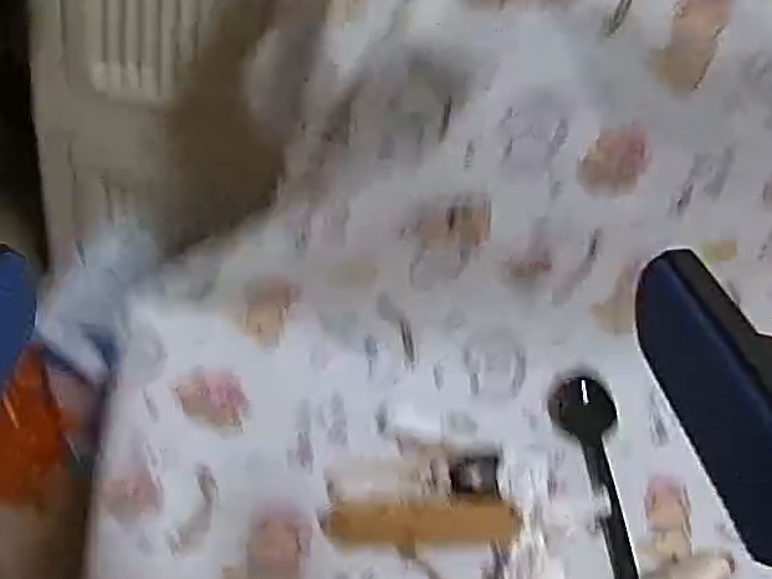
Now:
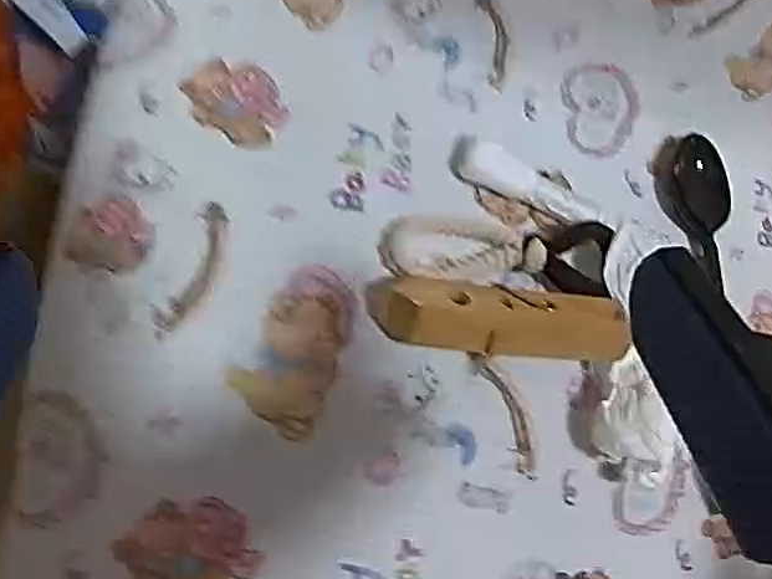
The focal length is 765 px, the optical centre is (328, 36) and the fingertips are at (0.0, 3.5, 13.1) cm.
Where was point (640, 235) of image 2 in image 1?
[537, 456]
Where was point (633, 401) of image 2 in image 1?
[530, 569]
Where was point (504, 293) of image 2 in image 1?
[419, 505]
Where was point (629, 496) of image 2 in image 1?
out of view
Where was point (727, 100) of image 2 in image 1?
[599, 340]
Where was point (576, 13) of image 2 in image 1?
[456, 303]
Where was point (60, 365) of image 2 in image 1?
[106, 578]
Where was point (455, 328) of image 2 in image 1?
[381, 532]
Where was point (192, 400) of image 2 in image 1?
out of view
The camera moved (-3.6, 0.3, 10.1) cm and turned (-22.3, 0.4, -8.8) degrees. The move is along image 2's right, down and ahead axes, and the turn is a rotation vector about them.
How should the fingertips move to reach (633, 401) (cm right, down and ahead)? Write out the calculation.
Match in image 1: (530, 569)
Lens distortion: too large to triangulate
Estimated depth: about 18.9 cm
Right of the camera: about 8.7 cm
Down from the camera: about 10.5 cm
Offset = (right, down, depth) - fingertips = (8.7, 10.5, 18.9) - (0.0, 3.5, 13.1) = (8.7, 7.0, 5.8) cm
If I closed now, would that point be between the fingertips? no
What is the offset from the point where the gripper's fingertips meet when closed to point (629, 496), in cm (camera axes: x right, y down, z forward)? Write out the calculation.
Match in image 1: out of view, so can't triangulate
Estimated depth: about 17.8 cm
Right of the camera: about 8.6 cm
Down from the camera: about 13.2 cm
Offset = (right, down, depth) - fingertips = (8.6, 13.2, 17.8) - (0.0, 3.5, 13.1) = (8.6, 9.7, 4.7) cm
If I closed now, would that point be between the fingertips? no
